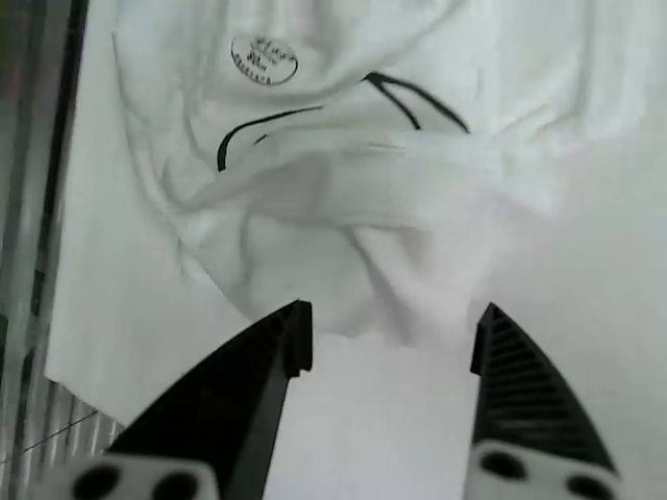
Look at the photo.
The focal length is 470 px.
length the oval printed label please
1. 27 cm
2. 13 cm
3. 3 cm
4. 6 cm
3
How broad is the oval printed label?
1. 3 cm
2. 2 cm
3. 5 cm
2
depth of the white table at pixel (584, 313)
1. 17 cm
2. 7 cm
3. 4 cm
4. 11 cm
1
